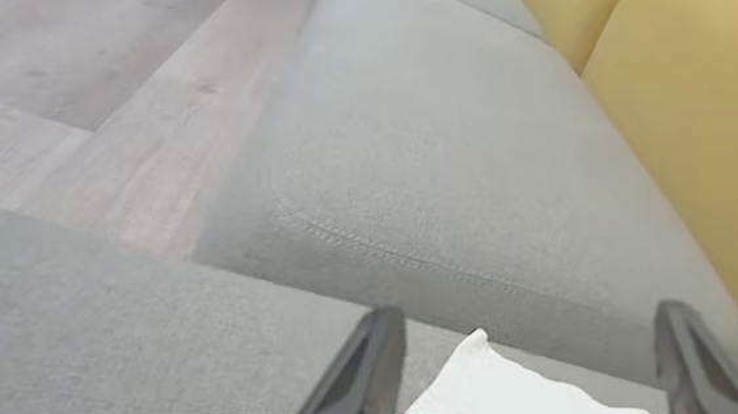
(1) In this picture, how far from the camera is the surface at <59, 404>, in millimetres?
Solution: Somewhere near 282 millimetres.
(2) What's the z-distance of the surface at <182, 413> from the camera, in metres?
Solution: 0.291 metres, roughly.
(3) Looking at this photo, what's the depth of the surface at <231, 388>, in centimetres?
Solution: About 31.1 centimetres.
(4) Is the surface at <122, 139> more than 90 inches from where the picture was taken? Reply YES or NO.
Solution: NO
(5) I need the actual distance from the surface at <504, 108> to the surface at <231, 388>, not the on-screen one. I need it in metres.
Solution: About 0.634 metres.
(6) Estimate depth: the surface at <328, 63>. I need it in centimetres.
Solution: Maybe 82.9 centimetres.
